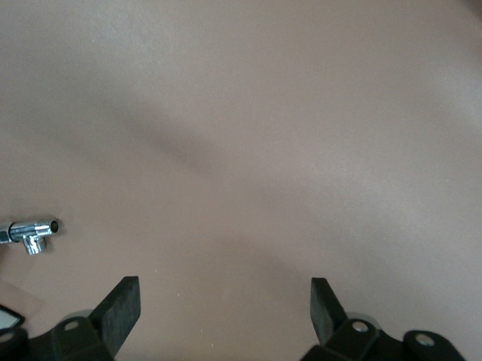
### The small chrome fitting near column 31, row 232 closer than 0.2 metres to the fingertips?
No.

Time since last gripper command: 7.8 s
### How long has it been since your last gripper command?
It has been 7.8 seconds since my last gripper command.

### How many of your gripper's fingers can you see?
Two fingers

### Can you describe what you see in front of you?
I'm looking at a smooth, plain beige surface with soft reflections and shadows on it. A small shiny metal piece is at the left edge, with part of a dark-edged object below it. My two black gripper fingers reach in from the bottom.

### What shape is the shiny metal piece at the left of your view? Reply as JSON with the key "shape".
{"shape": "T-shaped, made of short cylinders"}

